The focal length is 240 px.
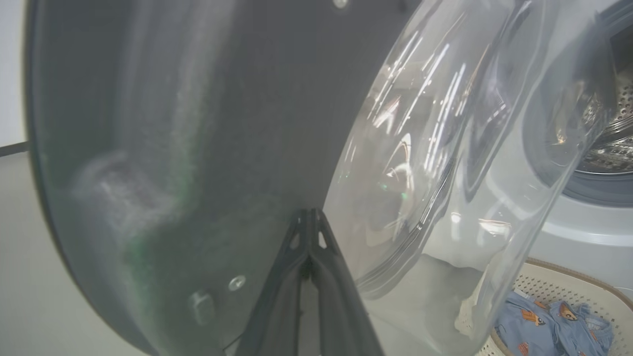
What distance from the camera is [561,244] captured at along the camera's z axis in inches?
16.48

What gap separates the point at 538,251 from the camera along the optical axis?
1.472 ft

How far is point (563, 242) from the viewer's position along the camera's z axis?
1.357 feet

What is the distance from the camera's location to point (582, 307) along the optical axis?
43.9 centimetres

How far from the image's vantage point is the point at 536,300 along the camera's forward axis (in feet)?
1.55

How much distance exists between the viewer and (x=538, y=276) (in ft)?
1.51

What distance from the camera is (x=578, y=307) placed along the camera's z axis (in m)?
0.44
